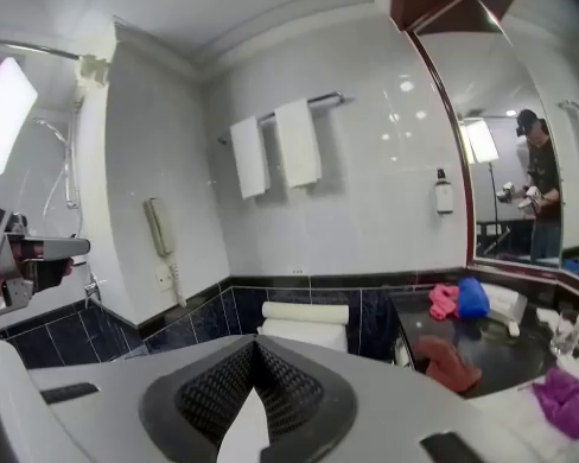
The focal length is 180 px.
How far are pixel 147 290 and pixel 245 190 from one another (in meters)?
0.562

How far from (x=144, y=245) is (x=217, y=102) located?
857 mm

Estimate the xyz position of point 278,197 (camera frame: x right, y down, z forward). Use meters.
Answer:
(-0.050, -0.155, 0.817)

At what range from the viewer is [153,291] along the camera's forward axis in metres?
0.508

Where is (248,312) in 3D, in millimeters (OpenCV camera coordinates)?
(-227, 470, 950)

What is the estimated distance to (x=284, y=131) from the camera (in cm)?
69.2

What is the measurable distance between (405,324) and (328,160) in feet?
2.181

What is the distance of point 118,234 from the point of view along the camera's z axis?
414 mm

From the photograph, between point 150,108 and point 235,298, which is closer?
point 150,108

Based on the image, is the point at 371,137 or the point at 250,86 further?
the point at 250,86

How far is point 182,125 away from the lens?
0.722m

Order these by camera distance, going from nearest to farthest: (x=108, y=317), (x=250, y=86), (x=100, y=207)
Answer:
(x=100, y=207) < (x=108, y=317) < (x=250, y=86)

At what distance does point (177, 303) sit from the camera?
1.957 ft

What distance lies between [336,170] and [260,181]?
316 millimetres

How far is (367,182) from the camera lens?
27.63 inches

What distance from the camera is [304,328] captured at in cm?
72.7

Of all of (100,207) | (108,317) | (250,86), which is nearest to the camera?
(100,207)

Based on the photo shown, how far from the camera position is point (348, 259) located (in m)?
0.759

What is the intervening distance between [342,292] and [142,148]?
102.9cm

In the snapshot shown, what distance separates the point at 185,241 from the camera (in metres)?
0.689

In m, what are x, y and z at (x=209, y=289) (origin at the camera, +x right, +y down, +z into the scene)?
(-0.386, 0.282, 0.785)

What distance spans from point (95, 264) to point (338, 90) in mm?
1295

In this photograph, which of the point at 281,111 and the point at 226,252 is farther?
the point at 226,252
